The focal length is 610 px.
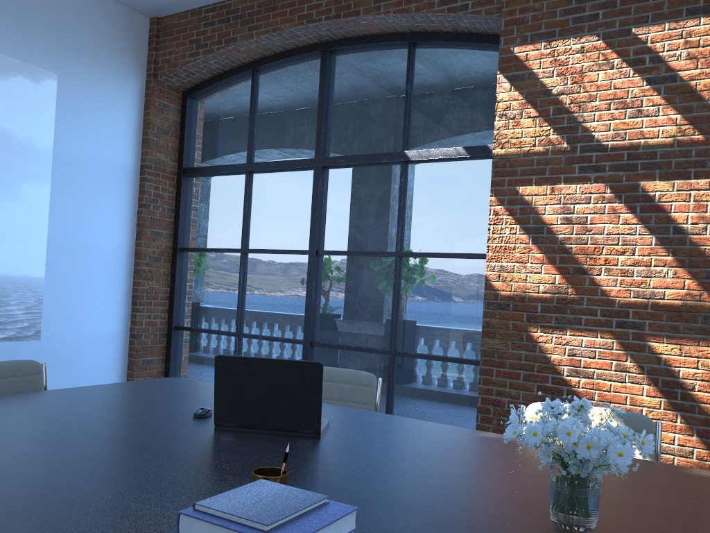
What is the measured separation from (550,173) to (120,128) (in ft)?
13.6

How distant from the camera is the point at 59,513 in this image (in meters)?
1.36

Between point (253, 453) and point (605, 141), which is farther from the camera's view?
point (605, 141)

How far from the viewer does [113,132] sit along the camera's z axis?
5952mm

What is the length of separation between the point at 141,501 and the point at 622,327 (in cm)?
323

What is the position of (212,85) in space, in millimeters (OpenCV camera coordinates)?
(-1462, -2113, 6306)

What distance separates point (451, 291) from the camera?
495 cm

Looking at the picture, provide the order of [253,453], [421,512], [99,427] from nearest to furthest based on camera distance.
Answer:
[421,512] → [253,453] → [99,427]

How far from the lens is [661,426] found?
2.48 metres

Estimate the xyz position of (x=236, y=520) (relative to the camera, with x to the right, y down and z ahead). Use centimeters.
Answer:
(-21, 41, 111)

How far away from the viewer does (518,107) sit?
4.23m

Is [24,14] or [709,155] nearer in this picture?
[709,155]

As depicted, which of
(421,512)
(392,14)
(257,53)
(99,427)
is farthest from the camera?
(257,53)

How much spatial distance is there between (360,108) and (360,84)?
219mm

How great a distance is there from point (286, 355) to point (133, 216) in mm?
2129

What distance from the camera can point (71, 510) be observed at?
54.4 inches

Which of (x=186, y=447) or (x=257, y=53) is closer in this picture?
(x=186, y=447)

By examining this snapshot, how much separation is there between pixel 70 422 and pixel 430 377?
327cm

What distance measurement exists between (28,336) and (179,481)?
4.39 metres

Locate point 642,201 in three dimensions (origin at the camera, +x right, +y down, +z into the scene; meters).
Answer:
(1.78, -0.55, 3.80)

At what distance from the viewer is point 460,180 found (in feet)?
16.2

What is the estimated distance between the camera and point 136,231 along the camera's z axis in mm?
6234

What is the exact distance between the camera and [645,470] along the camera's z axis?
204 centimetres
